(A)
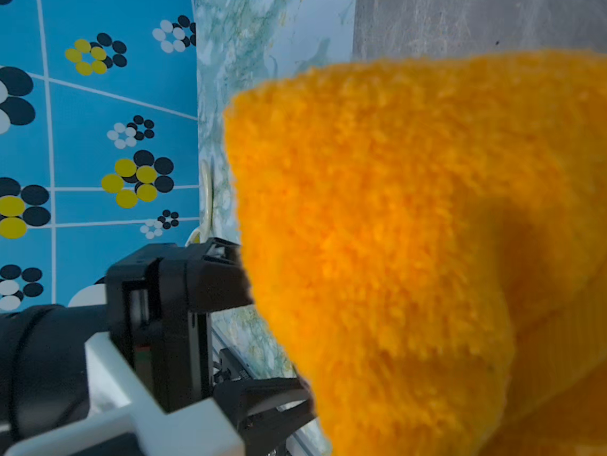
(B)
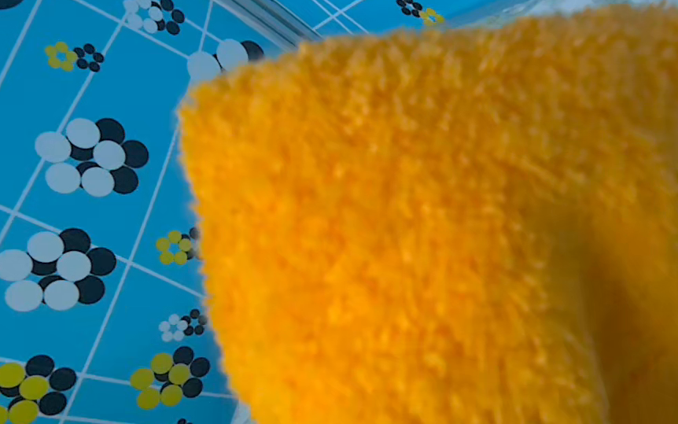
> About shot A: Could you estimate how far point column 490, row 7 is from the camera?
about 13.1 centimeters
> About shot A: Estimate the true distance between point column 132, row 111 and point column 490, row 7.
about 63.4 centimeters
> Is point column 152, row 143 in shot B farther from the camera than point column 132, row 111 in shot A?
yes
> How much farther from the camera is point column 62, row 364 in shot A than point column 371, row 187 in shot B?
12.2 centimeters
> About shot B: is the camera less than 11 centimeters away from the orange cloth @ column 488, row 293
yes
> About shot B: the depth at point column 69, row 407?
about 74.2 centimeters
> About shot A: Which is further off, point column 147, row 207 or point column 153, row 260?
point column 147, row 207
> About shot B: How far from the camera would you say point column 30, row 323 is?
about 73.0 centimeters
